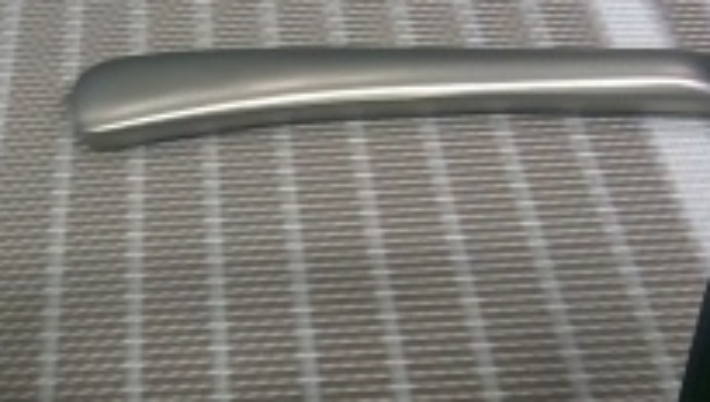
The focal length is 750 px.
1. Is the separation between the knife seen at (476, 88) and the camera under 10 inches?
Yes.
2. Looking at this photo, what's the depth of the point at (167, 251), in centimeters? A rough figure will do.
The depth is 12 centimeters.
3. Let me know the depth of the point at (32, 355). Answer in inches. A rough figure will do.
4 inches, roughly.
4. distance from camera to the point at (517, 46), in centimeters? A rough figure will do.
15 centimeters.
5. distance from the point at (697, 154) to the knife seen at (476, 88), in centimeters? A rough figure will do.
I get 4 centimeters.
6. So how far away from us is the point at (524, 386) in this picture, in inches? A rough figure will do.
It's roughly 4 inches from the lens.
